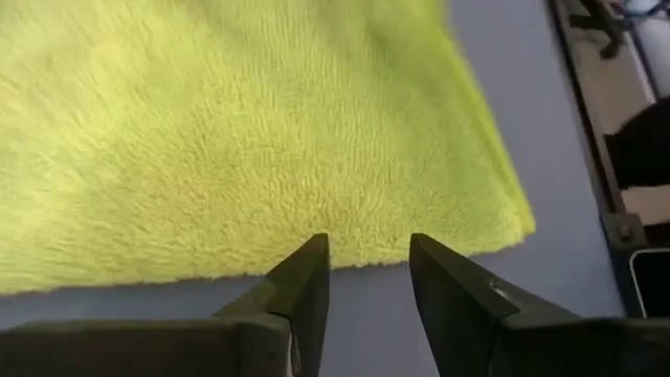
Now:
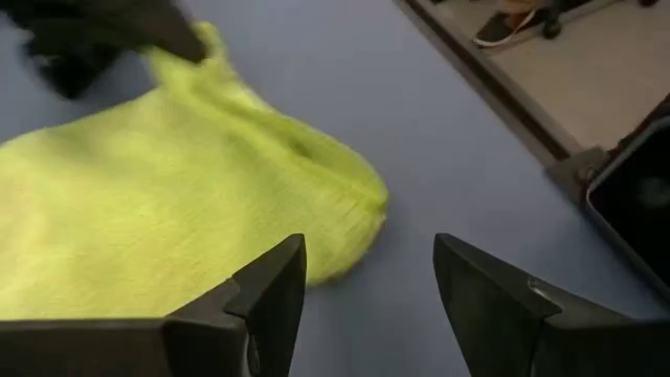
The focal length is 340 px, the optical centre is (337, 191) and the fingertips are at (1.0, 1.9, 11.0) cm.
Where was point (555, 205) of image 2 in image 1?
[596, 251]
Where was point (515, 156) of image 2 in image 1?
[585, 197]
